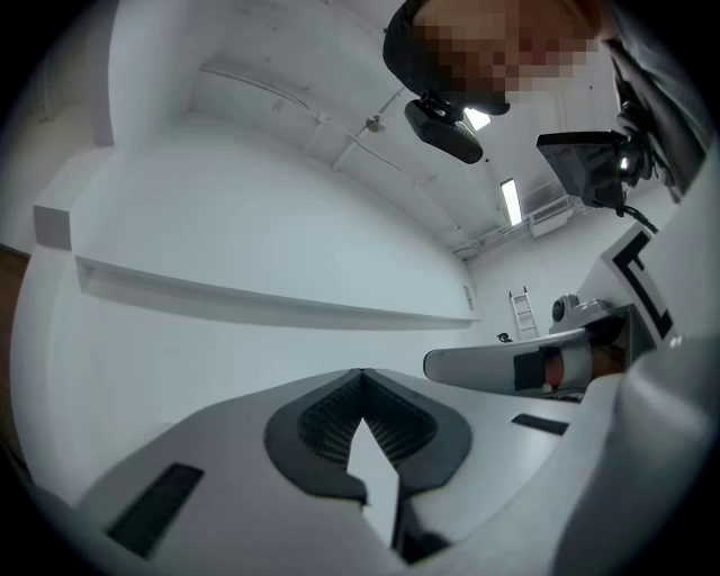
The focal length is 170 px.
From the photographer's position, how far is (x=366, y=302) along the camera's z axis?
4.423 ft

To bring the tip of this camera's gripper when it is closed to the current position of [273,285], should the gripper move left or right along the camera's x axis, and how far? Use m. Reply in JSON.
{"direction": "left", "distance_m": 0.510}

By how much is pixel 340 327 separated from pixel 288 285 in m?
0.534

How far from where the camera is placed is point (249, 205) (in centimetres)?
96.1

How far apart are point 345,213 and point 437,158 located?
1.547 meters

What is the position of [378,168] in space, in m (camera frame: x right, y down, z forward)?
(0.224, -1.447, 1.806)

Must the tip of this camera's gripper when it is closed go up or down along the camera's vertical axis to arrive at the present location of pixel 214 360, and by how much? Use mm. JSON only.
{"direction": "down", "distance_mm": 345}

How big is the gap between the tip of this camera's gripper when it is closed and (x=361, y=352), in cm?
132.0

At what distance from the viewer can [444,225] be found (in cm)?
280.7

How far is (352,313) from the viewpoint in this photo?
141.8 centimetres

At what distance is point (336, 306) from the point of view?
122.7 cm

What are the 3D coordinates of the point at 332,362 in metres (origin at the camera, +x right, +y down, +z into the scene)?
(-0.198, 0.544, 1.151)

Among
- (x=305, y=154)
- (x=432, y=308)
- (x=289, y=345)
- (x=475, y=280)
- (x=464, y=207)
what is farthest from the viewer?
(x=475, y=280)

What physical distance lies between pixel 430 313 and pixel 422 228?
5.232 ft

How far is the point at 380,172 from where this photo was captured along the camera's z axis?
1866mm

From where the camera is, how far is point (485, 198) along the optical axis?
94.20 inches

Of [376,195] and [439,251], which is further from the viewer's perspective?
[439,251]

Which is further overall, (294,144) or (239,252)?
(294,144)

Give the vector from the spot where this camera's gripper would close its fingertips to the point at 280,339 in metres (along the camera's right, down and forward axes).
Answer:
(-0.510, 0.276, 0.883)

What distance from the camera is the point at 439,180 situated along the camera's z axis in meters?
2.145

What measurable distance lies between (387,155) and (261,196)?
1.618 metres

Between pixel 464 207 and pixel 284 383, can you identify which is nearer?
pixel 284 383

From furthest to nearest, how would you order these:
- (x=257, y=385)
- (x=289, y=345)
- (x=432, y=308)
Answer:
(x=432, y=308) > (x=289, y=345) > (x=257, y=385)

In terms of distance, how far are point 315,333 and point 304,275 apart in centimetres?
41.9

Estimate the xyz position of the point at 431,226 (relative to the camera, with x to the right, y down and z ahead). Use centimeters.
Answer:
(128.5, -109.4, 283.3)

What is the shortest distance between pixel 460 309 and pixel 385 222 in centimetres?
197.4

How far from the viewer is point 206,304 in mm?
774
